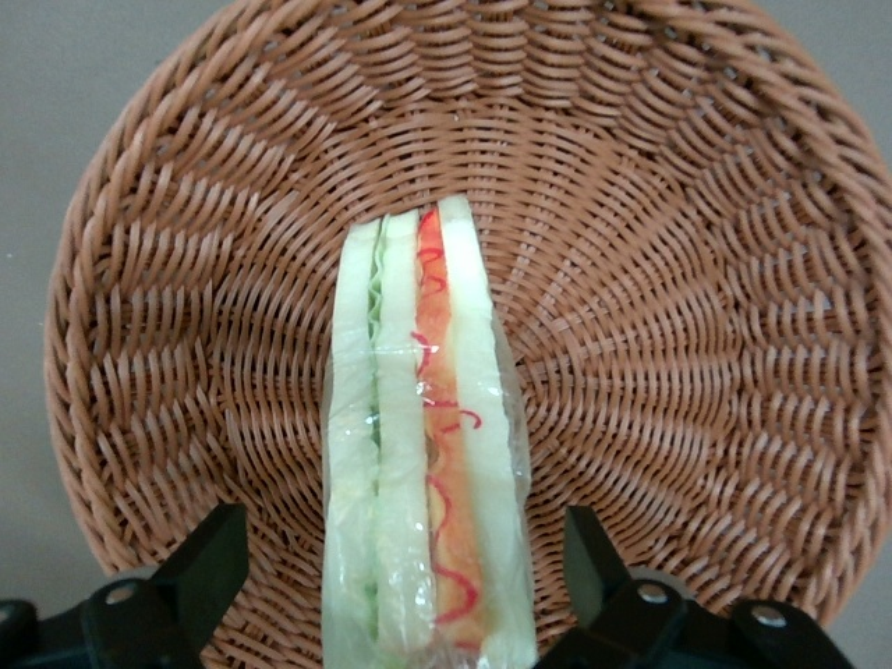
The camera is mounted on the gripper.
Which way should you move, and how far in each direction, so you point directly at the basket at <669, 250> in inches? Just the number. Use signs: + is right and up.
[3.9, 3.1]
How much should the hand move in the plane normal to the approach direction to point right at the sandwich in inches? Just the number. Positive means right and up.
[0.2, 1.1]
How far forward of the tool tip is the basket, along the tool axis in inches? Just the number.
2.4
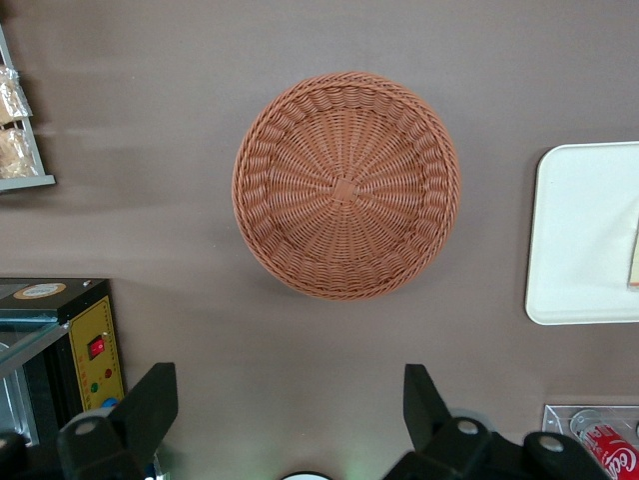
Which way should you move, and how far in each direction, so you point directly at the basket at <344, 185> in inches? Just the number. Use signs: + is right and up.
[1.8, 2.8]
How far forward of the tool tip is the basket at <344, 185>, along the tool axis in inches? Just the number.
15.4
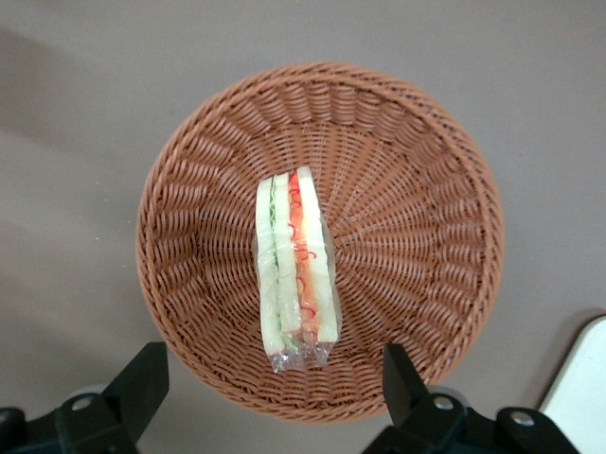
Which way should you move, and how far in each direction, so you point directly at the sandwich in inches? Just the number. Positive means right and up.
[0.3, 0.6]
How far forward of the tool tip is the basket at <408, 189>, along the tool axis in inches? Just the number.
6.8
